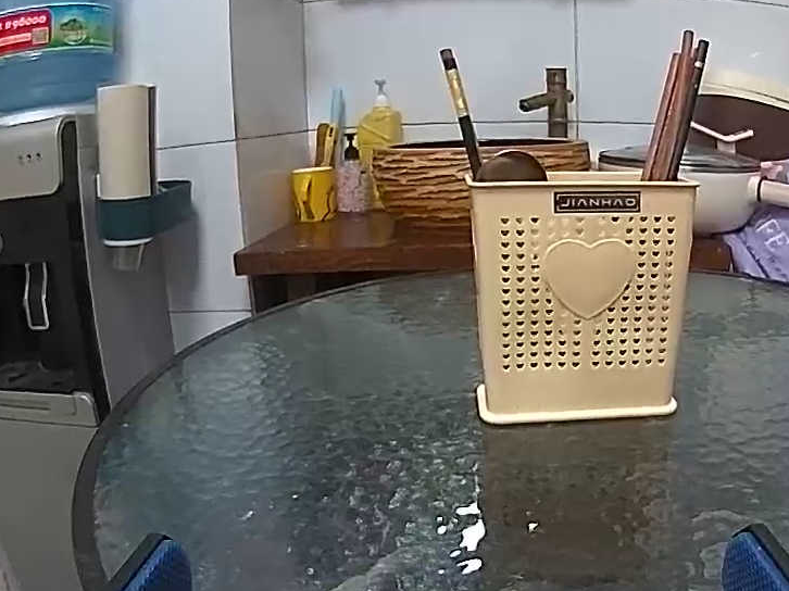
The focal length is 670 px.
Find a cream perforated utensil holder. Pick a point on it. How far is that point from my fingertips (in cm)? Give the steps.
Where the fingertips would meet: at (458, 516), depth ≈ 13.1 cm
Cream perforated utensil holder: at (578, 297), depth ≈ 40.0 cm
Forward = object depth - fingertip depth = 40.0 - 13.1 = 26.9 cm
Right of the fingertips ≈ 7.3 cm
Down from the fingertips ≈ -6.3 cm
Distance = √(forward² + right² + down²) = √(26.9² + 7.3² + (-6.3)²) = 28.6 cm
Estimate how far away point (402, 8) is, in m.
1.305
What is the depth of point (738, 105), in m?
1.095
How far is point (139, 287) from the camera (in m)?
1.012
